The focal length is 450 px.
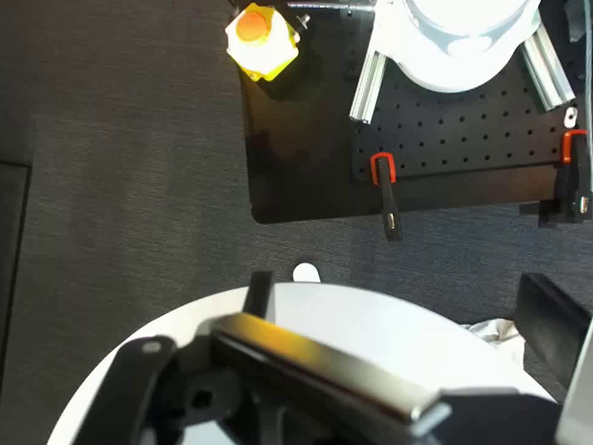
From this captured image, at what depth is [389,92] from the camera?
56.5 centimetres

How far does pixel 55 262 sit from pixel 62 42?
2.583 ft

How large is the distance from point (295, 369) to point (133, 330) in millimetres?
1600

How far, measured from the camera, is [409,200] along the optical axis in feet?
1.867

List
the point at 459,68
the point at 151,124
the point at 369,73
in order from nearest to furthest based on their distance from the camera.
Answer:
1. the point at 459,68
2. the point at 369,73
3. the point at 151,124

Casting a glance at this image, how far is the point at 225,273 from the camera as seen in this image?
4.847ft

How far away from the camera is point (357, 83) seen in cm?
58.6

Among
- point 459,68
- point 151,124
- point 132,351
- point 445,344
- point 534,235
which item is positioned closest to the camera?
point 132,351

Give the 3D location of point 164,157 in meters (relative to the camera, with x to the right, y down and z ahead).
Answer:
(-0.446, -0.218, 1.549)

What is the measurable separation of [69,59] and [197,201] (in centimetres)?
71.7

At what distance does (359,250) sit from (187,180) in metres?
0.617

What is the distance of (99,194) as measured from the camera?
160.8cm

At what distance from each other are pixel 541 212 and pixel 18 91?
179.9 cm

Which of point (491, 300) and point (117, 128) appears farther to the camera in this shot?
point (117, 128)

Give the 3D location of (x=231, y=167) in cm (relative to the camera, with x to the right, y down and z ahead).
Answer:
(-20.9, -17.8, 148.4)

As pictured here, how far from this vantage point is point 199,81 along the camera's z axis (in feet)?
4.999

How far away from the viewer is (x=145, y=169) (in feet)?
5.137

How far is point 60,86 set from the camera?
165.7 cm

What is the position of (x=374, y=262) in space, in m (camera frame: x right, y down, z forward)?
(0.238, 0.123, 1.371)

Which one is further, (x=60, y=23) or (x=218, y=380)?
(x=60, y=23)

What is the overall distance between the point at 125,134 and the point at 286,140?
114.8 centimetres

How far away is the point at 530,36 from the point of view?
1.708 ft

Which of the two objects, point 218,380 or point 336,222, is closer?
point 218,380
